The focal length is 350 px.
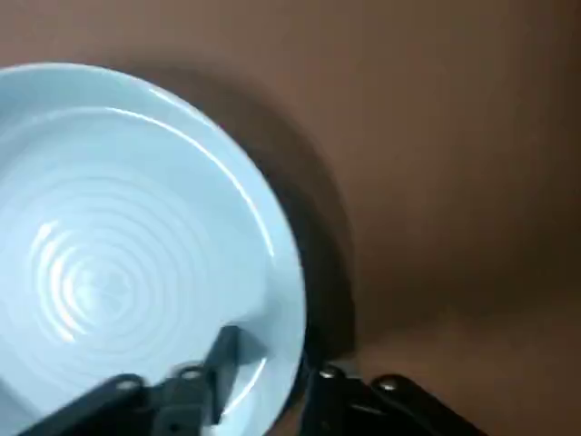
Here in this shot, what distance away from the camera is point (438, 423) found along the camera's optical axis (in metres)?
0.085

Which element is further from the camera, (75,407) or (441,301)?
(441,301)

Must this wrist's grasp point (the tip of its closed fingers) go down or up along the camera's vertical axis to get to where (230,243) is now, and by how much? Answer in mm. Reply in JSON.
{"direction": "up", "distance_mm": 45}

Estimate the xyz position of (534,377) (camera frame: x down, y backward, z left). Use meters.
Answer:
(0.067, -0.147, -0.102)

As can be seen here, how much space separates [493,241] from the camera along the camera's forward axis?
0.459 ft

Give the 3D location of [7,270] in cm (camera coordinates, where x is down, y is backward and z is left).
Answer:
(2.2, -15.4, 12.5)

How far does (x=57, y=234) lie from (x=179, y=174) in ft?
0.205

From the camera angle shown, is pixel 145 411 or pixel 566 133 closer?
pixel 145 411

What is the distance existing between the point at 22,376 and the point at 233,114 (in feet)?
0.504

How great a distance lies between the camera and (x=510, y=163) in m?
0.135

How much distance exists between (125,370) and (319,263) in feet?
0.325

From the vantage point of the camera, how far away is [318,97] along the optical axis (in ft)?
0.446

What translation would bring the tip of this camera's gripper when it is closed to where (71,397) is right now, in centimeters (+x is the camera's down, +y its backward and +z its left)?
(2.9, -0.9, 9.6)

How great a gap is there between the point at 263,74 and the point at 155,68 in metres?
0.043

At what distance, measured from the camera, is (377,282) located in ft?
0.478

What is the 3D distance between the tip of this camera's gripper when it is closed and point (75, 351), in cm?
9.0

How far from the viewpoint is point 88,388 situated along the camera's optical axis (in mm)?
160

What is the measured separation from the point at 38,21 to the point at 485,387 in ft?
0.780

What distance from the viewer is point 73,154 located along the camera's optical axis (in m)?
0.144

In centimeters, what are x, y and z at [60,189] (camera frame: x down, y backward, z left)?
(-1.3, -14.8, 9.8)

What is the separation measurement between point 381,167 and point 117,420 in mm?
120

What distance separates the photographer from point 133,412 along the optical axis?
0.319 feet

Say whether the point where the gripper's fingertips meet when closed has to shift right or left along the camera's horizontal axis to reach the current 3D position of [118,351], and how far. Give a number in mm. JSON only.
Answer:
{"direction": "left", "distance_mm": 68}

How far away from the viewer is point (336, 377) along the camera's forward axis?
0.105 m

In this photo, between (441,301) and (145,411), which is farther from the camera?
(441,301)
